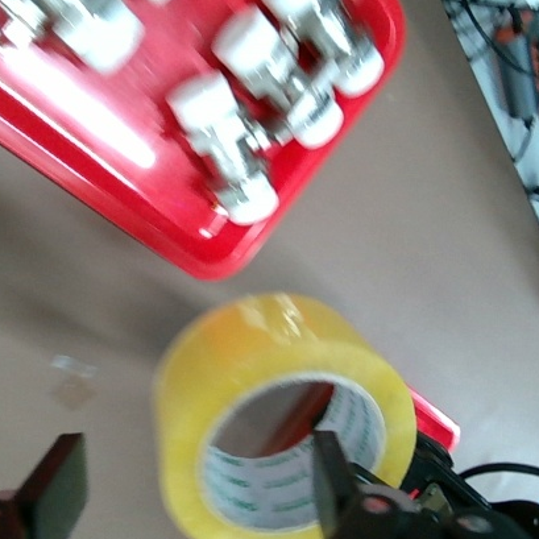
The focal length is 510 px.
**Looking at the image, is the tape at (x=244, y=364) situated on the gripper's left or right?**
Right.

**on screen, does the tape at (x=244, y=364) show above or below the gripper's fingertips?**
Above.

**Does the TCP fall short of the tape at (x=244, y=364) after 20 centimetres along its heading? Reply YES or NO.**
NO.

